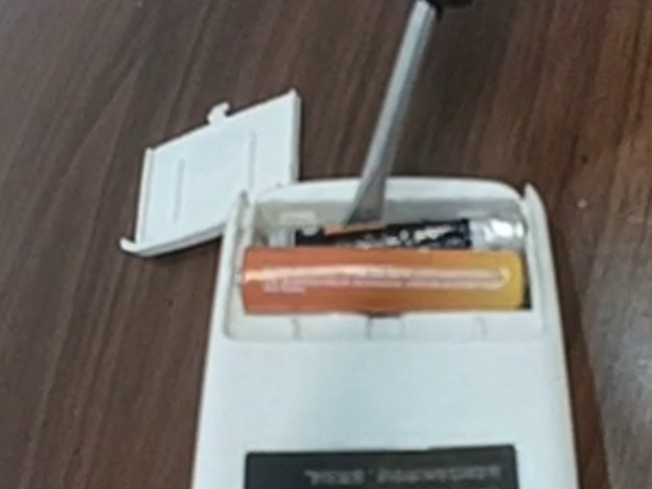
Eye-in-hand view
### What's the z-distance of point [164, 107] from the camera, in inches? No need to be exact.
8in

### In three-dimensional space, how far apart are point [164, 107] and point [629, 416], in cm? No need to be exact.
15cm

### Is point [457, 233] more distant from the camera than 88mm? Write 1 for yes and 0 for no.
1

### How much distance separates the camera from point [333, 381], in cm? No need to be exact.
10cm

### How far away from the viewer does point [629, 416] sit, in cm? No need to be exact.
11cm

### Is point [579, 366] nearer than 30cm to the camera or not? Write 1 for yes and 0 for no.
1

